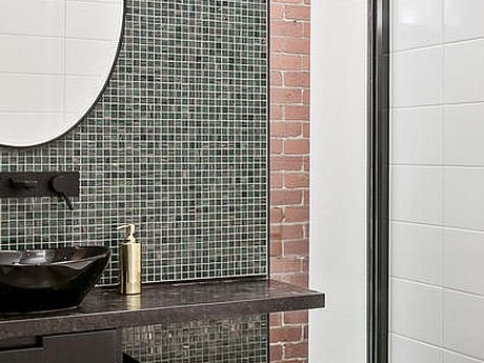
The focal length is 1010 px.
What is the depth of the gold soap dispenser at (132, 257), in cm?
309.2
